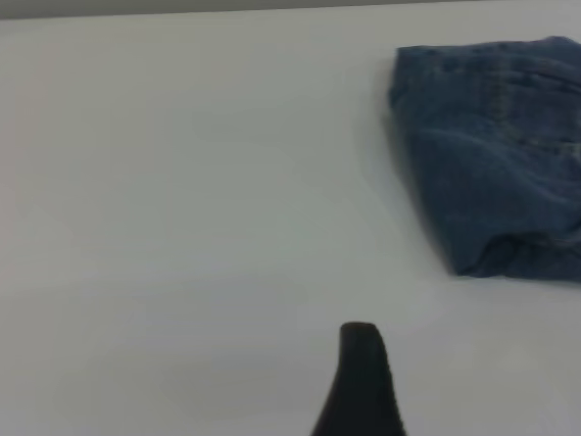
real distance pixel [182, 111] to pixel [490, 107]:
29.2 centimeters
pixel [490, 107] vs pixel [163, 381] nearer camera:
pixel [163, 381]
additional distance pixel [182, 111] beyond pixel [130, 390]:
17.4 centimeters
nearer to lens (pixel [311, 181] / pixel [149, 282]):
pixel [149, 282]
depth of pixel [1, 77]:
62.7 centimeters
